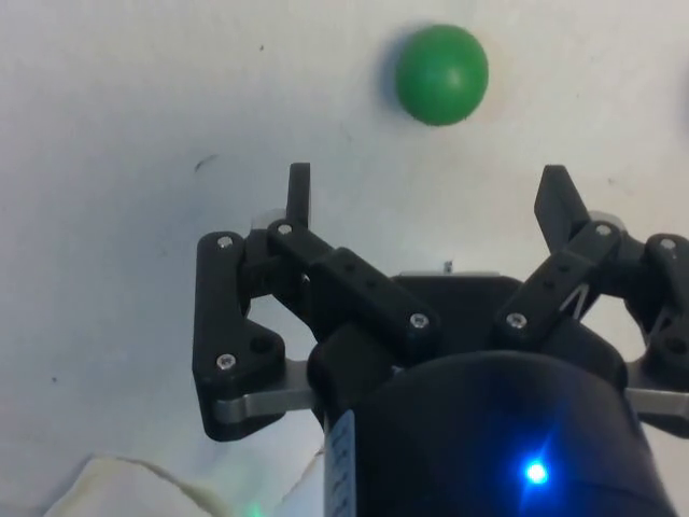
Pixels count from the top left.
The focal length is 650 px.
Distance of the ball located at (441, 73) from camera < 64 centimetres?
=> yes
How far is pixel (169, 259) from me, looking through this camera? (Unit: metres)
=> approximately 0.398 metres
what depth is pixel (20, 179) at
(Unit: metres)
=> approximately 0.360 metres
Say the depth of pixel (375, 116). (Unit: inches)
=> approximately 13.4 inches
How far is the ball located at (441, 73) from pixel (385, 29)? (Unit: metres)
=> approximately 0.044 metres
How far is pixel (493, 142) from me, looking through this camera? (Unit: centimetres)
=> approximately 35.1 centimetres
